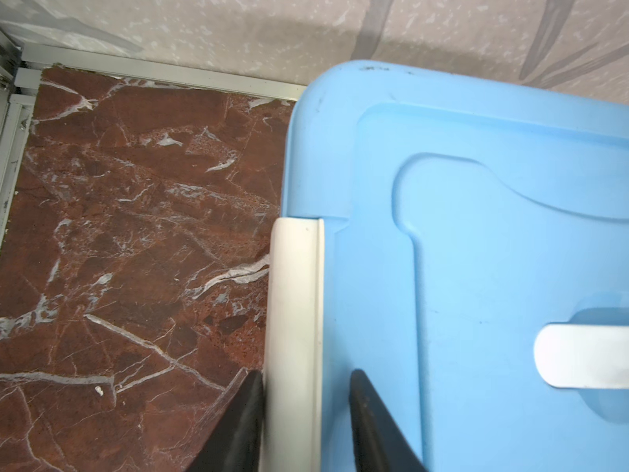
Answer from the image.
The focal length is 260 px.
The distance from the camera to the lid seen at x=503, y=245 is 12.0 cm.
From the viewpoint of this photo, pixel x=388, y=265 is 11.0 cm away.
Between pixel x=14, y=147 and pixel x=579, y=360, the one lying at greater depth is pixel x=14, y=147.
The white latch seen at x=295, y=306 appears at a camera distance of 9.4 cm.
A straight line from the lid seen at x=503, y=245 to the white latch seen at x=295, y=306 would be 9.6 cm long.
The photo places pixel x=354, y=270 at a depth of 10.7 cm.
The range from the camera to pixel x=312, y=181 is 10.6 cm.
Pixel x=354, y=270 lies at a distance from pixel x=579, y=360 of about 10.3 cm.
